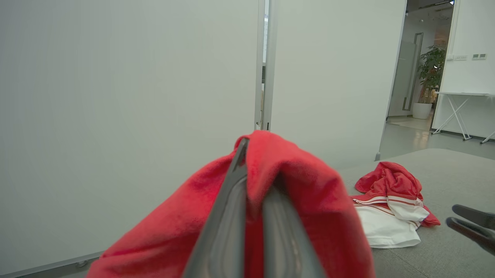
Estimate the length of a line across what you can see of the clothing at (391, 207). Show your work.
Actual span: about 19.9 cm
Opposite edges: (373, 171), (410, 245)
Apparent span = sqrt((410 - 373)^2 + (245 - 171)^2) = 83 px
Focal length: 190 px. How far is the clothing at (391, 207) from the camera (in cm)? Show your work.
Distance = focal length * actual span / apparent span = 190 * 19.9 / 83 = 45.6 cm
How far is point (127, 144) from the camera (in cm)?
60.5
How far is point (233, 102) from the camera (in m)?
0.75
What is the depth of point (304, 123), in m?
0.95
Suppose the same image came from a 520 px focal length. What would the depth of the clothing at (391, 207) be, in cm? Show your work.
Distance = focal length * actual span / apparent span = 520 * 19.9 / 83 = 124.7 cm
